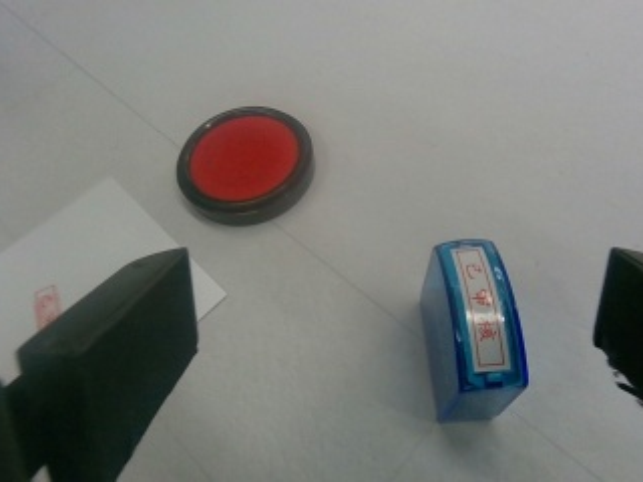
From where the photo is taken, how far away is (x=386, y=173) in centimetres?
22.0

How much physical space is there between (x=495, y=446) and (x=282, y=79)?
0.22 meters

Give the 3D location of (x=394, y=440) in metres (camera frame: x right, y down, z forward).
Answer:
(0.027, 0.074, 0.158)

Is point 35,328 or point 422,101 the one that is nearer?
point 35,328

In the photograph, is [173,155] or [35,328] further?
[173,155]

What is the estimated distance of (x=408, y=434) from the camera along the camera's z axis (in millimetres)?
159

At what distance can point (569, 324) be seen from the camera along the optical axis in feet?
0.56

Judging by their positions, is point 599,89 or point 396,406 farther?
point 599,89

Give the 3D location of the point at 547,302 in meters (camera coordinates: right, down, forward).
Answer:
(0.095, 0.026, 0.175)

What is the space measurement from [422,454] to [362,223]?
0.333 feet

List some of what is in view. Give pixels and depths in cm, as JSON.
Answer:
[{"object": "blue stamp", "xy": [475, 326], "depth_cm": 12.0}]

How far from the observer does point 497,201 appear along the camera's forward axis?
203 mm

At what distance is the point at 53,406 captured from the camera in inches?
2.42

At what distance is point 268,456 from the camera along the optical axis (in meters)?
0.16

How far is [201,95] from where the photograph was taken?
0.27 m

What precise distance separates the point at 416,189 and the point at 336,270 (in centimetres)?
5.8

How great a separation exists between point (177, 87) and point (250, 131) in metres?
0.08

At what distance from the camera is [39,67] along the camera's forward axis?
0.30m
